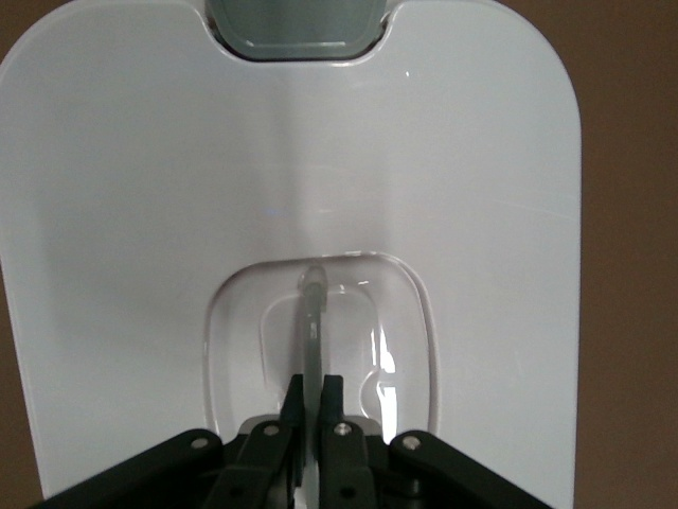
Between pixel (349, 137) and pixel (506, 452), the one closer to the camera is pixel (349, 137).
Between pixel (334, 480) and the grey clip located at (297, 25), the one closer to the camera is pixel (334, 480).
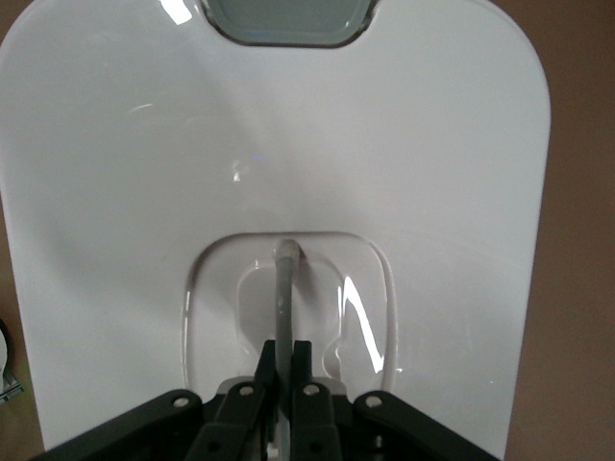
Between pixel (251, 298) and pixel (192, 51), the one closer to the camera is pixel (192, 51).
